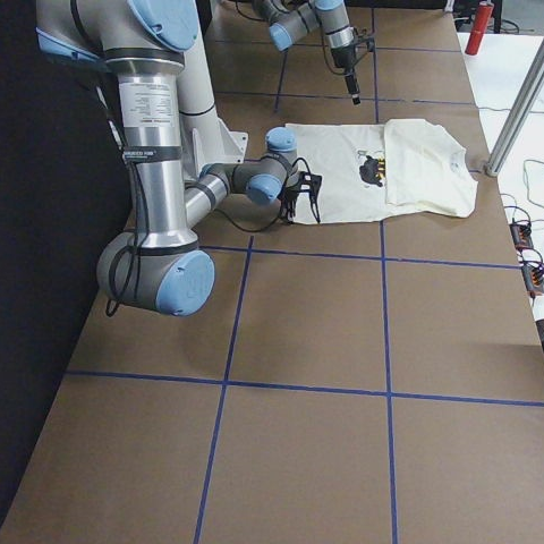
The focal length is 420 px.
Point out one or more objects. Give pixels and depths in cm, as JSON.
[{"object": "red cylinder bottle", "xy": [484, 16], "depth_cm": 195.7}, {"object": "far small orange electronics box", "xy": [520, 232], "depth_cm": 138.2}]
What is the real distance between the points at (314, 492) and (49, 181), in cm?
92.5
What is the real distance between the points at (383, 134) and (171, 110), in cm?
106.2
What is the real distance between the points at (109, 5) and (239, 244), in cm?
75.2
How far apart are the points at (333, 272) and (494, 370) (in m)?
0.487
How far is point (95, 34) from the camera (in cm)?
61.6
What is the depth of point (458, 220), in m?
1.319
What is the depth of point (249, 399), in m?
0.999
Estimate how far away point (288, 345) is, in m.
1.076
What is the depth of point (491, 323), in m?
1.114
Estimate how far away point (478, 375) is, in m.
1.032
